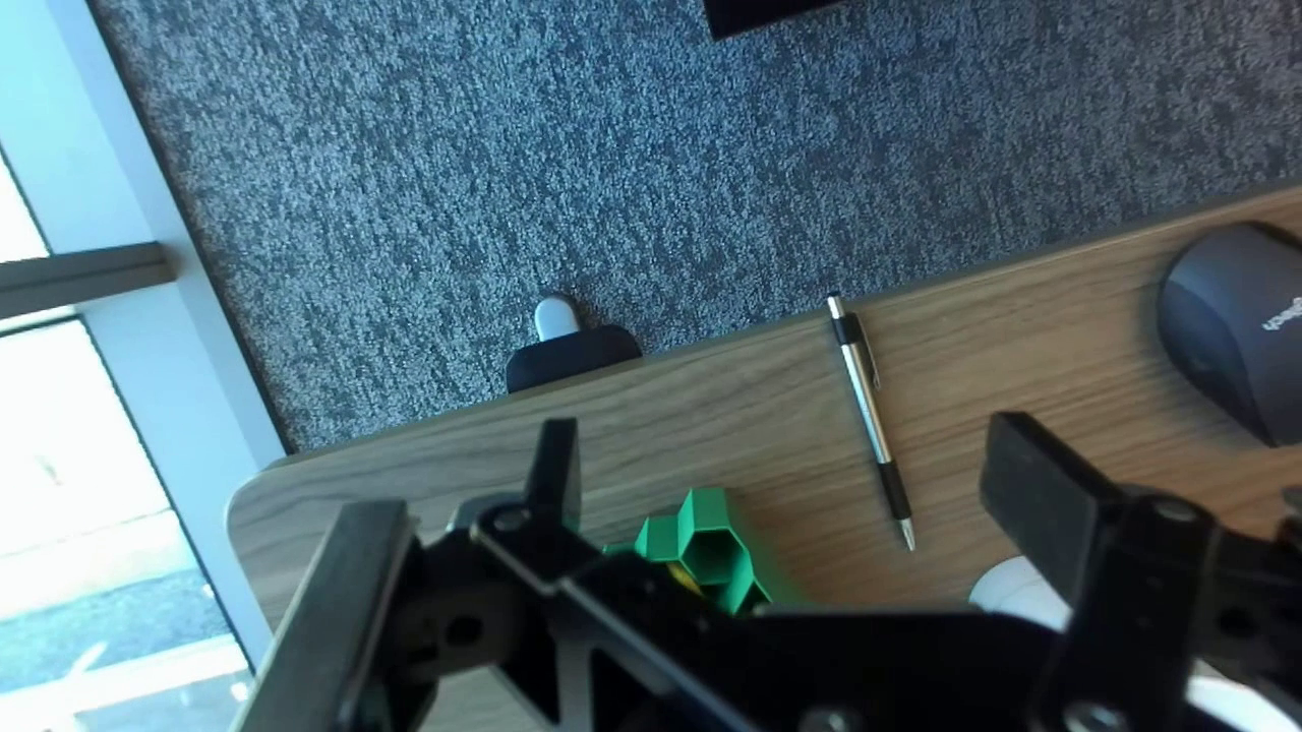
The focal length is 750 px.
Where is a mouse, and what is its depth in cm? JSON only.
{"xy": [1236, 324], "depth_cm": 28.9}
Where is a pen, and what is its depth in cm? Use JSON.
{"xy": [868, 407], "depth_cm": 32.9}
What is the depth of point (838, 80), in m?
0.980
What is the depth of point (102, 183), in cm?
102.8
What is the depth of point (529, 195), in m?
1.031
